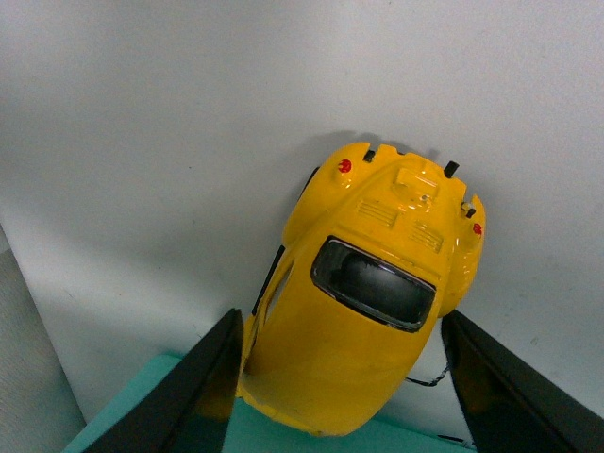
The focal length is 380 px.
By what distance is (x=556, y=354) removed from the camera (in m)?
0.120

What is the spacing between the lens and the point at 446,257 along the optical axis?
0.084 metres

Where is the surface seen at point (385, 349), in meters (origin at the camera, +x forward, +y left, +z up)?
(0.083, -0.019, -0.026)

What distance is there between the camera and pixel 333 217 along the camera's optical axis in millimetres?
85

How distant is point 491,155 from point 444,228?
2.7 cm

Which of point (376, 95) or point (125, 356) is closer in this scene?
point (376, 95)

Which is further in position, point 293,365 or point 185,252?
point 185,252

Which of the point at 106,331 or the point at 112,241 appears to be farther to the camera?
the point at 106,331

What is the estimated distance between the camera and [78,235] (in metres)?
0.158

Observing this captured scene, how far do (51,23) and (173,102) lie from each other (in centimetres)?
4.3

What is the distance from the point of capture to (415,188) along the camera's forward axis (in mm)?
84

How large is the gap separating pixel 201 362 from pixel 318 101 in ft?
0.231

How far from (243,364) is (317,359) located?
25 mm

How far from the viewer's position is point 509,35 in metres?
0.082

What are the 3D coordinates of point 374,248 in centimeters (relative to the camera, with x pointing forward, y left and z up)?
(8.1, -1.6, -0.4)

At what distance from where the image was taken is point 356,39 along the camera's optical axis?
9.1 cm

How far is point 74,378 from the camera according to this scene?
22.3 centimetres
